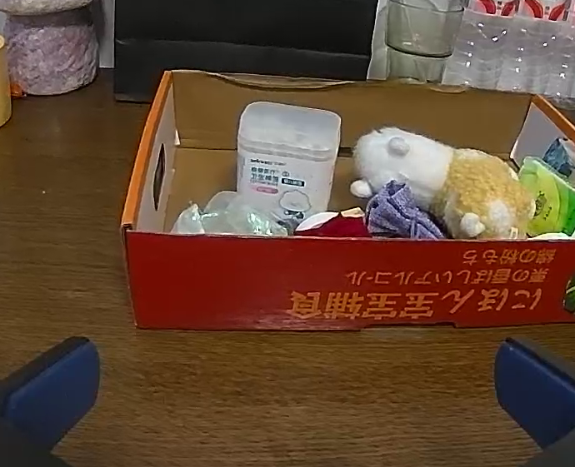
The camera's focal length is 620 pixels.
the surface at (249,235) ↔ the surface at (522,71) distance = 507 mm
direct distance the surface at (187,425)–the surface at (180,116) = 293 mm
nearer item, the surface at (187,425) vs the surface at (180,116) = the surface at (187,425)
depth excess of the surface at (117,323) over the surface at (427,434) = 50 mm
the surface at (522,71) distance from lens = 681 mm
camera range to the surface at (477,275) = 344 mm
